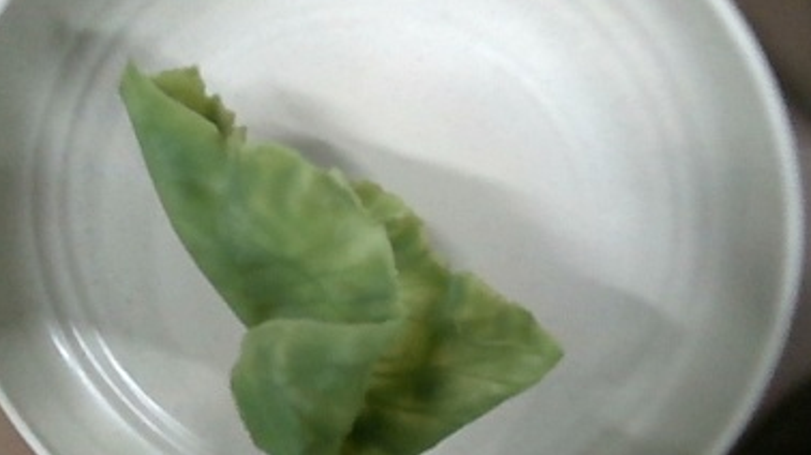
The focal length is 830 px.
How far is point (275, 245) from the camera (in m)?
0.146
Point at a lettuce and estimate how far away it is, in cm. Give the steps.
Location: (376, 346)
Edges: (156, 74), (441, 439)
Apparent span = √((441 − 156)² + (439 − 74)²) = 463 px
Real span ≈ 8.5 cm
Distance = focal length × real span / apparent span = 830 × 8.5 / 463 = 15.2 cm
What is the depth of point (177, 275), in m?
0.216
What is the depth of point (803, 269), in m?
0.206
